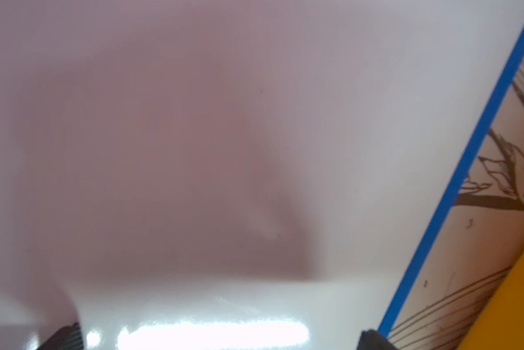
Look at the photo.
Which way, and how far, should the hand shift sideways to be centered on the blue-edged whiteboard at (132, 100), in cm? left by 2.7cm
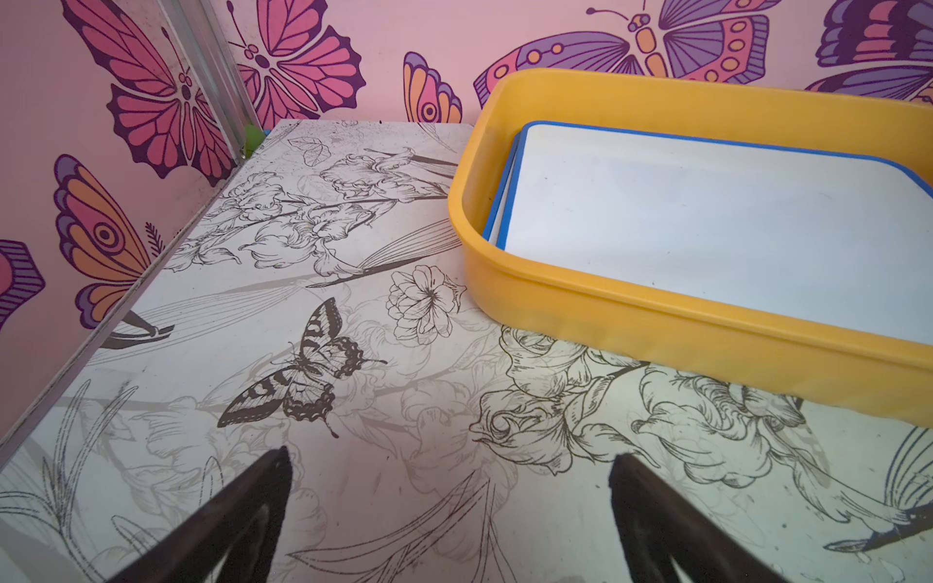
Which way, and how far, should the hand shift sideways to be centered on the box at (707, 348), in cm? right by 12.5cm
